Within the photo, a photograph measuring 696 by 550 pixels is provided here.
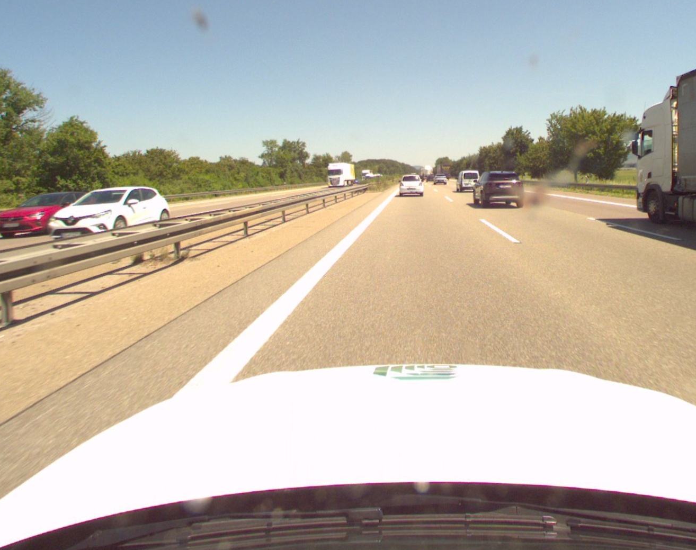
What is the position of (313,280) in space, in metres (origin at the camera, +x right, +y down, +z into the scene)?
(-0.45, 0.04, 7.80)

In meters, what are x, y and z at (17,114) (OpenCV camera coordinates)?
(-32.16, -15.95, 52.79)

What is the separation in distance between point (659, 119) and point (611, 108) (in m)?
38.8

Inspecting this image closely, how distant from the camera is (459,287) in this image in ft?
22.7

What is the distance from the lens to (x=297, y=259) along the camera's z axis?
974 cm

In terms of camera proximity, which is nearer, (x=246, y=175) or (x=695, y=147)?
(x=695, y=147)

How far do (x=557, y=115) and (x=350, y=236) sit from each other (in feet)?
169

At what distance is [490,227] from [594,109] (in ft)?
143

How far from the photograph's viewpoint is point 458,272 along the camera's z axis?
7876mm

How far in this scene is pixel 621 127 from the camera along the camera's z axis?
151 ft

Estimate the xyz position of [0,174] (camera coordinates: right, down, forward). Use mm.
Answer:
(-22378, -6757, 35935)

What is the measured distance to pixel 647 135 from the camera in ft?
45.2

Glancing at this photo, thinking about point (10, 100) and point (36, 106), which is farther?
point (36, 106)

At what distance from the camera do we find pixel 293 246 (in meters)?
11.5

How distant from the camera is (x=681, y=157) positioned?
12414 millimetres

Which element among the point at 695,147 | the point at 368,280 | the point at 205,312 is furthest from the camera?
the point at 695,147

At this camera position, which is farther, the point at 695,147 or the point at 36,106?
the point at 36,106

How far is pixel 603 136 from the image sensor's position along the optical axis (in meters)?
45.8

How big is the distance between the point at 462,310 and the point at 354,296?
1.52 metres

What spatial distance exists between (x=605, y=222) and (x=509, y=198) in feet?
19.7

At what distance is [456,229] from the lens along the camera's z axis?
553 inches

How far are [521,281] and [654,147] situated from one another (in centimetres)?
1033

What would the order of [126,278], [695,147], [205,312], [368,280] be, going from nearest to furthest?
[205,312], [368,280], [126,278], [695,147]
